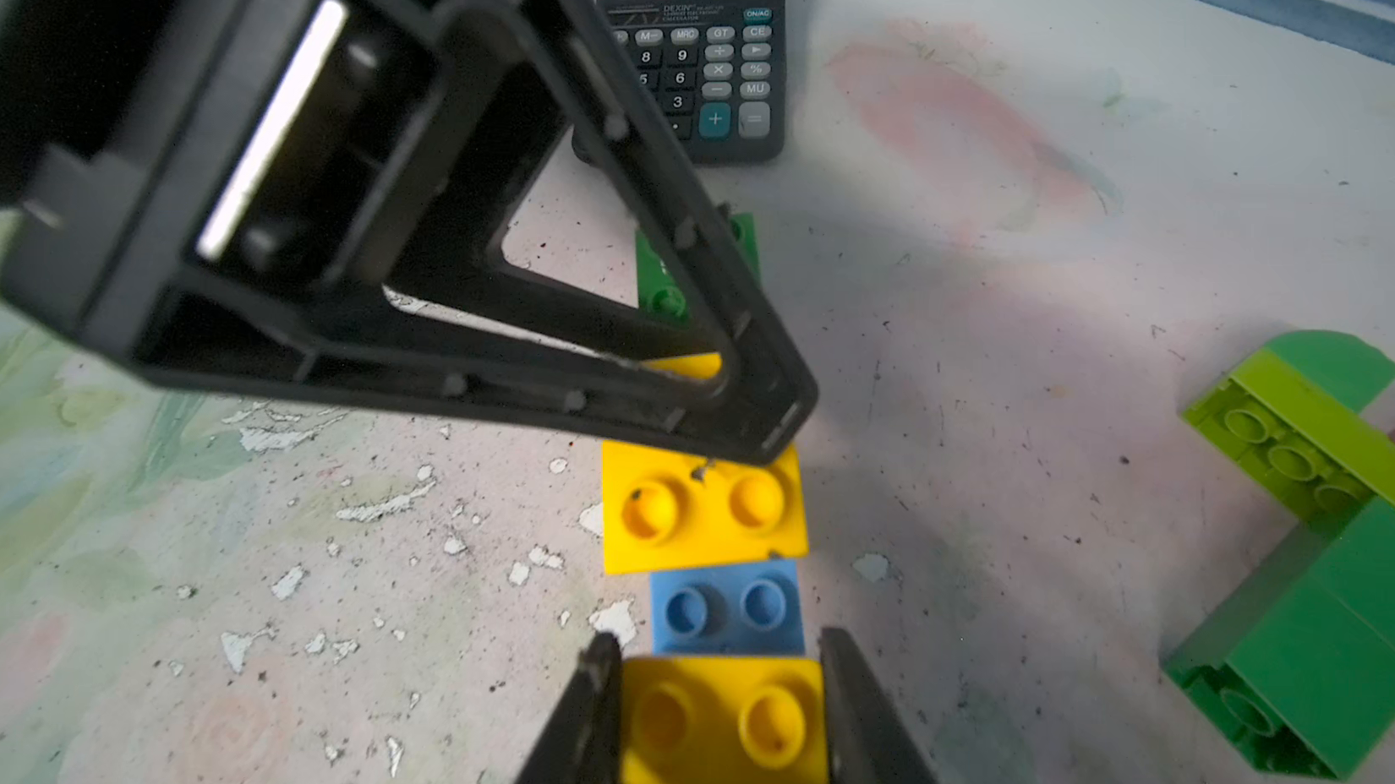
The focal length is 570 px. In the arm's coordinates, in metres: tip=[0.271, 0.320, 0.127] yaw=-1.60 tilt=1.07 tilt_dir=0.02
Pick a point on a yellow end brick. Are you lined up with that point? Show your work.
Yellow end brick: pixel (723, 737)
Spot straight below the gripper: (711, 656)
Error right in the picture ≈ 0.002 m
Error up in the picture ≈ -0.011 m
Picture right, in the arm's axes = (cos(yaw), sin(yaw)) = (cos(-1.60), sin(-1.60)) = (-0.029, -1.000)
Picture up, in the arm's axes = (-sin(yaw), cos(yaw)) = (1.000, -0.029)
Move = error right × picture right + error up × picture up = 0.002 × (-0.029, -1.000) + (-0.011) × (1.000, -0.029) = (-0.011, -0.002) m
Goal = tip + move = (0.271, 0.320) + (-0.011, -0.002) = (0.260, 0.318) m
Distance to move = √((-0.011)² + (-0.002)²) = 0.011 m
Lined up (within 0.02 m)? 0.011 < 0.02, so yes
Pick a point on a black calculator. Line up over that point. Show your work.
Black calculator: pixel (697, 50)
Spot straight below the gripper: (711, 656)
Error right in the picture ≈ -0.018 m
Error up in the picture ≈ 0.312 m
Picture right, in the arm's axes = (cos(yaw), sin(yaw)) = (cos(-1.60), sin(-1.60)) = (-0.029, -1.000)
Picture up, in the arm's axes = (-sin(yaw), cos(yaw)) = (1.000, -0.029)
Move = error right × picture right + error up × picture up = -0.018 × (-0.029, -1.000) + 0.312 × (1.000, -0.029) = (0.313, 0.009) m
Goal = tip + move = (0.271, 0.320) + (0.313, 0.009) = (0.584, 0.329) m
Distance to move = √(0.313² + 0.009²) = 0.313 m
Lined up before moving (within 0.02 m)? 0.313 ≥ 0.02, so no
